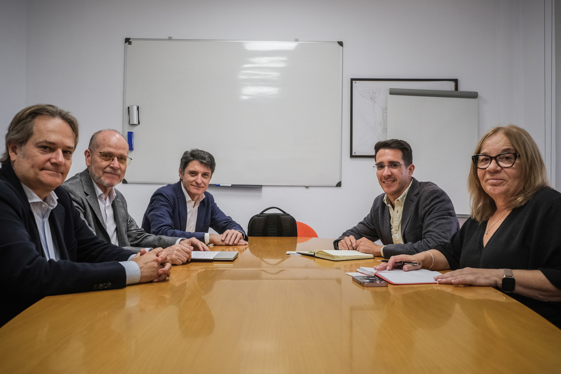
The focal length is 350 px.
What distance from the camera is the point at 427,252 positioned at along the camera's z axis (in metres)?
1.54

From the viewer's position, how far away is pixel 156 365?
1.98ft

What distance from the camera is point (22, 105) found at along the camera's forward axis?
3508mm

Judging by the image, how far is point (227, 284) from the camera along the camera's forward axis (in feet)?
3.92

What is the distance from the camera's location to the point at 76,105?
3.57m

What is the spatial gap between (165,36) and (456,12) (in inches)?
120

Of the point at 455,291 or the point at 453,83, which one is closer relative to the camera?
the point at 455,291

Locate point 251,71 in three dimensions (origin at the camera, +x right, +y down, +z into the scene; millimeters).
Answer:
(-304, -1199, 3605)

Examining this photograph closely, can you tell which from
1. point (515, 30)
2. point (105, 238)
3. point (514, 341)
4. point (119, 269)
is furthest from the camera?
point (515, 30)

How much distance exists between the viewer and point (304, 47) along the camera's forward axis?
3.61 m

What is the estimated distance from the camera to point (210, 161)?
280cm

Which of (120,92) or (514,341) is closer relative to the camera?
(514,341)

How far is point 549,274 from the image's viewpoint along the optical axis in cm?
115

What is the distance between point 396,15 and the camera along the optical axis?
3.64m

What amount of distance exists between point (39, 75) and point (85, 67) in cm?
48

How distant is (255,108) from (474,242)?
8.53 ft

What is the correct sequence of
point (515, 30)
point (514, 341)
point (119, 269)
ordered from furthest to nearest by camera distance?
point (515, 30)
point (119, 269)
point (514, 341)

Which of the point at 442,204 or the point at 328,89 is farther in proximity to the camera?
the point at 328,89

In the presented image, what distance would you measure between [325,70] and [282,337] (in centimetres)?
329

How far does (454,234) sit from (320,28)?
2.78m

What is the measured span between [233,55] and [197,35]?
441 mm

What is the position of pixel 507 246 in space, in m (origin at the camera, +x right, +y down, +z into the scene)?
(0.88, 0.23, 1.34)

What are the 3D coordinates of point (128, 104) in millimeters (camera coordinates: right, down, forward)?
(-1563, -850, 3570)
